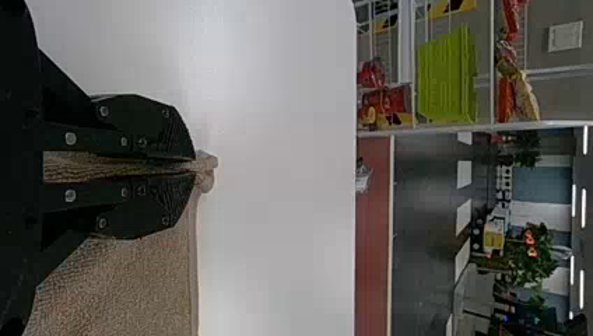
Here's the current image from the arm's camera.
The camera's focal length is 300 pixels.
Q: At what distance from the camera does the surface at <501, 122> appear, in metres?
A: Its depth is about 1.093 metres.
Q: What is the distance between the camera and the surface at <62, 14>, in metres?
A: 0.177 metres from the camera.
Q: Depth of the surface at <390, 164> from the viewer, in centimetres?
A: I'd say 289.2 centimetres.
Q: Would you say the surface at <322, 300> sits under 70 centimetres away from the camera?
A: yes
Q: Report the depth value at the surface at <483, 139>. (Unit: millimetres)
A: Roughly 9535 millimetres.
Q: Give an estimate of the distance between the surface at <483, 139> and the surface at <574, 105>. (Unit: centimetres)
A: 930.5 centimetres or so.
